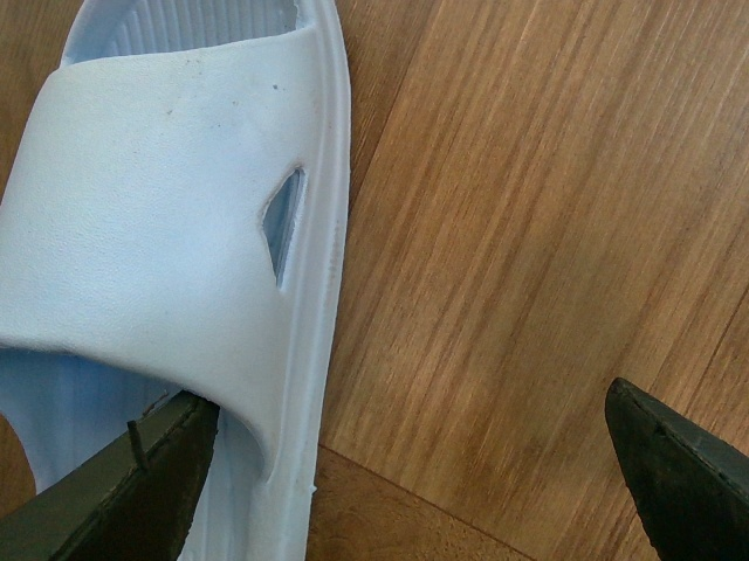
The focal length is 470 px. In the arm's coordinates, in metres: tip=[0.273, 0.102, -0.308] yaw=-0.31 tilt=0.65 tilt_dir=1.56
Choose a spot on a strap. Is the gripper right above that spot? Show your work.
Strap: at (153, 234)
Spot straight below the gripper: (425, 376)
Error right in the image ≈ -0.045 m
Error up in the image ≈ 0.030 m
Image right, in the arm's axes = (cos(yaw), sin(yaw)) = (cos(-0.31), sin(-0.31)) = (0.952, -0.305)
Image up, in the arm's axes = (-sin(yaw), cos(yaw)) = (0.305, 0.952)
Move = error right · image right + error up · image up = -0.045 · (0.952, -0.305) + 0.030 · (0.305, 0.952) = (-0.034, 0.042) m
New position = tip + move = (0.273, 0.102) + (-0.034, 0.042) = (0.239, 0.144) m
Distance to move = √((-0.034)² + 0.042²) = 0.054 m
Lined up (within 0.02 m)? 0.054 ≥ 0.02, so no
